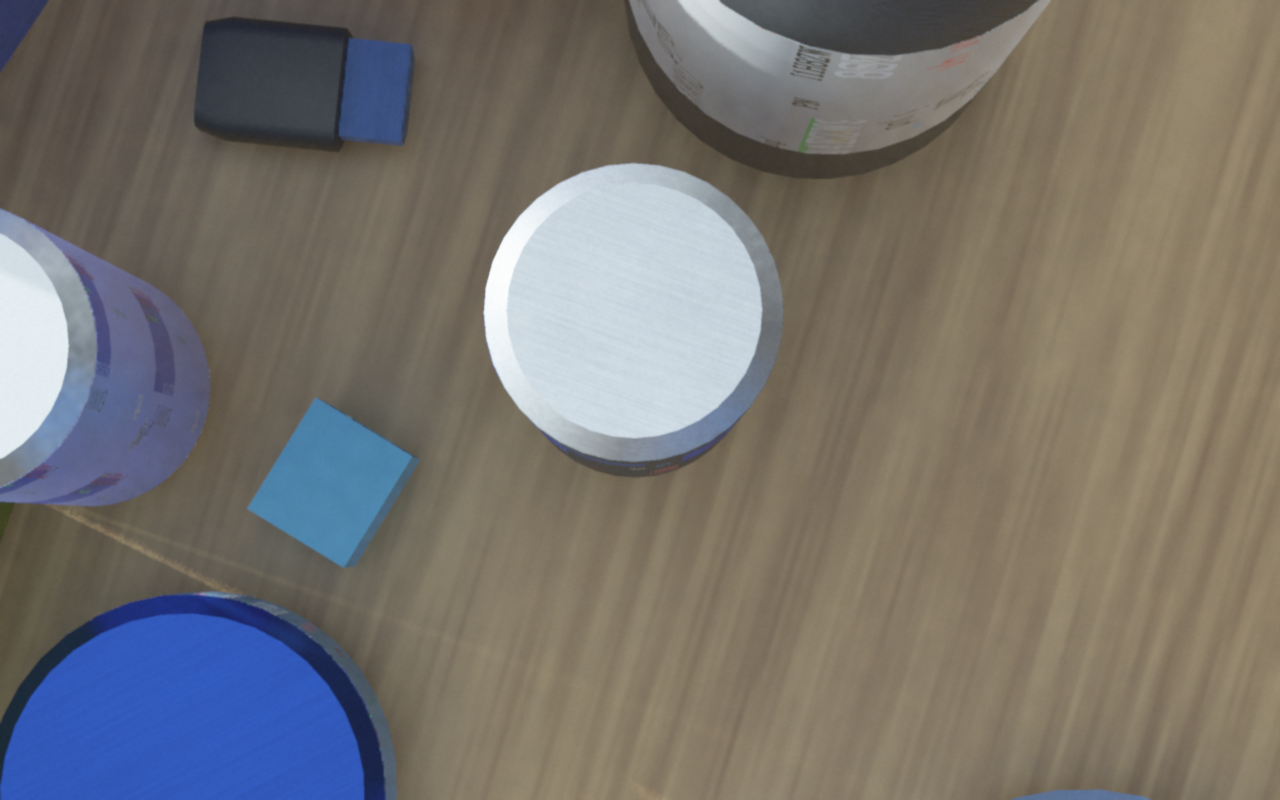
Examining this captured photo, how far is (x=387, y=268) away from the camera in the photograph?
1.969 ft

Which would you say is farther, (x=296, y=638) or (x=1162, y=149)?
(x=1162, y=149)

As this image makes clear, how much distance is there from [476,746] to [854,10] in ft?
0.788

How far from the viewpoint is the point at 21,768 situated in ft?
1.835

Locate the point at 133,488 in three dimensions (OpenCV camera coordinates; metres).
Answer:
(-0.110, 0.019, 0.572)

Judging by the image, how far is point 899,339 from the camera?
599mm

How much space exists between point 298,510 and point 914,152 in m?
0.160

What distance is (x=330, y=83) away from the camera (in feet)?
1.921

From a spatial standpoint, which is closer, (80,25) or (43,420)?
(43,420)

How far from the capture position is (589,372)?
0.465m

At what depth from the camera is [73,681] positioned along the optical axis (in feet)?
1.838

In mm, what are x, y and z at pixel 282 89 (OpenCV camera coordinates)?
(-79, -69, 585)

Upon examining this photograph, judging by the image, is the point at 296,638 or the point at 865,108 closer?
the point at 865,108

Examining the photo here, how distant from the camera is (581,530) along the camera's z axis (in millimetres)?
597

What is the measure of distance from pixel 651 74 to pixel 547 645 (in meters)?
0.130

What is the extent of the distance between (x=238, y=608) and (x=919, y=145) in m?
0.181

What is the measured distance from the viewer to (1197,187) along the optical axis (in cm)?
60.1
